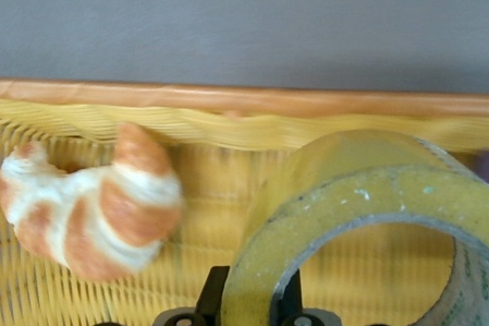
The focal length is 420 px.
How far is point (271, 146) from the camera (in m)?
0.25
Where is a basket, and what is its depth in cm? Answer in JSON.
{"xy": [4, 304], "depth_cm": 25.3}
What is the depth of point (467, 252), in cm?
16.9
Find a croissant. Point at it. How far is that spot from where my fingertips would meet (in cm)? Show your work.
Where the fingertips would meet: at (253, 308), depth ≈ 16.4 cm
Croissant: at (100, 220), depth ≈ 21.7 cm
Forward = object depth - fingertip depth = 21.7 - 16.4 = 5.3 cm
Right of the fingertips ≈ -8.2 cm
Down from the fingertips ≈ -2.5 cm
Straight-line distance = sqrt(forward^2 + right^2 + down^2) = sqrt(5.3^2 + (-8.2)^2 + (-2.5)^2) = 10.1 cm
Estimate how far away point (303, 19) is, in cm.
24.2
